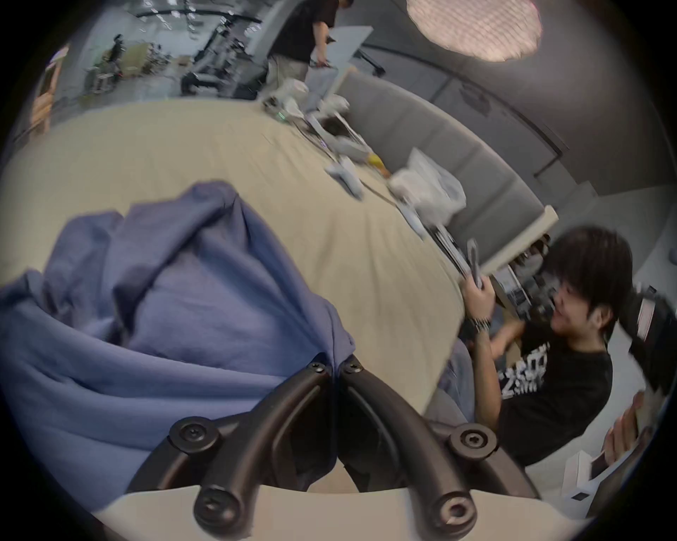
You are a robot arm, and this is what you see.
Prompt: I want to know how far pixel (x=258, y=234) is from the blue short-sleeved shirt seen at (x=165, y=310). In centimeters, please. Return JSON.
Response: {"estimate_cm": 10.4}

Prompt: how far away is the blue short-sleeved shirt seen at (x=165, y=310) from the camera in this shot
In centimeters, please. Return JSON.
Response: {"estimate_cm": 10.4}

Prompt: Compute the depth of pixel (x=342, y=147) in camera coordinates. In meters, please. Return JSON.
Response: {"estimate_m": 0.541}

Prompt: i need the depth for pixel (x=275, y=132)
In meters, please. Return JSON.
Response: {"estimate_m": 0.470}

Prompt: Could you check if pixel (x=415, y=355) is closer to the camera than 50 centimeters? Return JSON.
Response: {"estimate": true}

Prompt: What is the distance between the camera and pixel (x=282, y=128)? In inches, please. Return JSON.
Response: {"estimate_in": 20.7}

